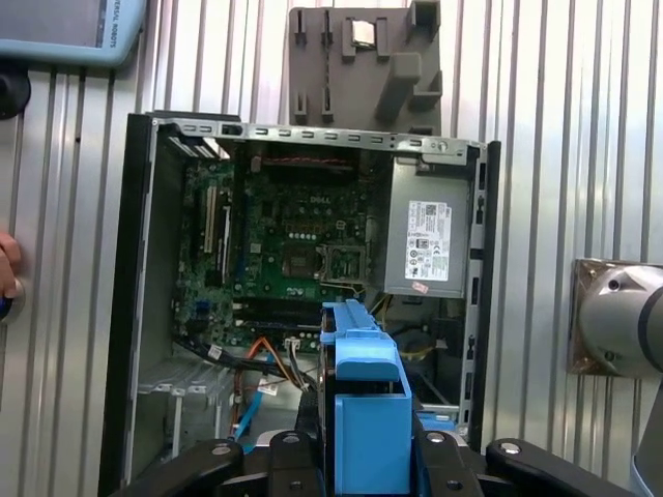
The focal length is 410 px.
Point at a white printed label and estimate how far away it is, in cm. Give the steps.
Location: (429, 217)
Opposite edges: (426, 280), (431, 201)
Apparent size = √((431 - 426)² + (280 - 201)²) = 79 px
Physical size ≈ 7.8 cm
Distance from the camera = focal length × physical size / apparent size = 410 × 7.8 / 79 = 40.5 cm
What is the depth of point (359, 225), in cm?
54.4
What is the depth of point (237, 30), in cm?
57.0
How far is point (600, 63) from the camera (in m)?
0.578
